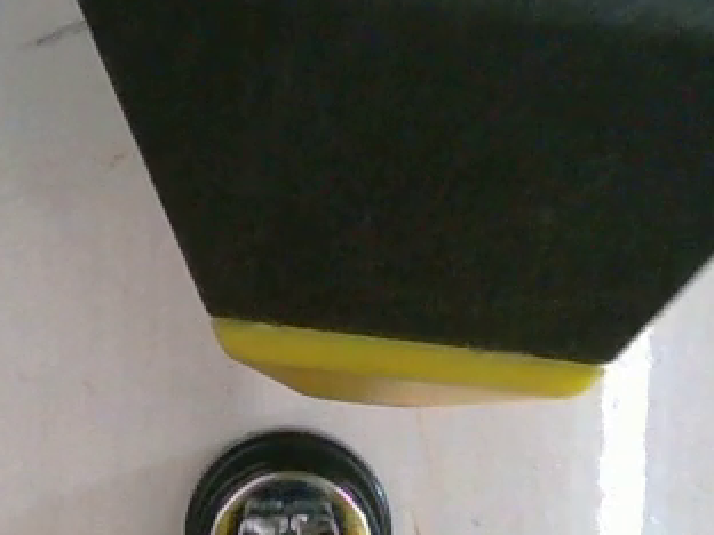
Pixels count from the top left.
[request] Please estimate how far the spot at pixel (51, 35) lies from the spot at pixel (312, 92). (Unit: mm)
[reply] Approximately 127 mm.
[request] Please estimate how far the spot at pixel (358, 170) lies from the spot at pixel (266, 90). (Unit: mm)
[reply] Approximately 9 mm.
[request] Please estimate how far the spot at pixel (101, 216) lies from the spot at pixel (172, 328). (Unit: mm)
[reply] Approximately 25 mm.
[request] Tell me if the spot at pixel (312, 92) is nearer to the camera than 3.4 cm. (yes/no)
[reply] No.
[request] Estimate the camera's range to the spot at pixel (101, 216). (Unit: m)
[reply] I'd say 0.166 m.
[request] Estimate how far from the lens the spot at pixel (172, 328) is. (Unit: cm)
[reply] The depth is 16.4 cm.
